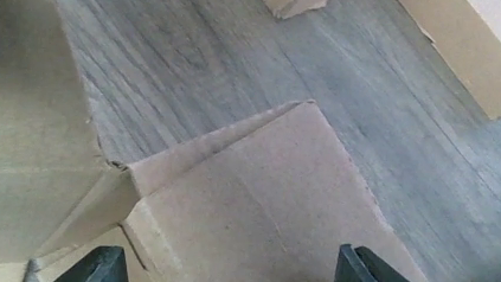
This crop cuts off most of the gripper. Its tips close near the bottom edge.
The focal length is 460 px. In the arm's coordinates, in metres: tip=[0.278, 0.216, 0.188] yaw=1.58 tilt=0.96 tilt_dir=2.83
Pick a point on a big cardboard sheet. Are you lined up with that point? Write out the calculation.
Big cardboard sheet: pixel (238, 242)
Spot straight below the gripper: (231, 273)
Offset right in the picture ≈ -0.002 m
Offset up in the picture ≈ 0.005 m
Picture right, in the arm's axes = (cos(yaw), sin(yaw)) = (cos(1.58), sin(1.58)) = (-0.009, 1.000)
Picture up, in the arm's axes = (-sin(yaw), cos(yaw)) = (-1.000, -0.009)
Move = offset right · picture right + offset up · picture up = -0.002 · (-0.009, 1.000) + 0.005 · (-1.000, -0.009) = (-0.005, -0.002) m
New position = tip + move = (0.278, 0.216) + (-0.005, -0.002) = (0.273, 0.214) m
Distance to move = √((-0.005)² + (-0.002)²) = 0.005 m
Lined up (within 0.02 m)? 0.005 < 0.02, so yes
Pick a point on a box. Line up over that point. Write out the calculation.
Box: pixel (482, 24)
Spot straight below the gripper: (231, 273)
Offset right in the picture ≈ 0.296 m
Offset up in the picture ≈ 0.231 m
Picture right, in the arm's axes = (cos(yaw), sin(yaw)) = (cos(1.58), sin(1.58)) = (-0.009, 1.000)
Picture up, in the arm's axes = (-sin(yaw), cos(yaw)) = (-1.000, -0.009)
Move = offset right · picture right + offset up · picture up = 0.296 · (-0.009, 1.000) + 0.231 · (-1.000, -0.009) = (-0.234, 0.294) m
New position = tip + move = (0.278, 0.216) + (-0.234, 0.294) = (0.044, 0.510) m
Distance to move = √((-0.234)² + 0.294²) = 0.376 m
Lined up before the move (within 0.02 m)? 0.376 ≥ 0.02, so no
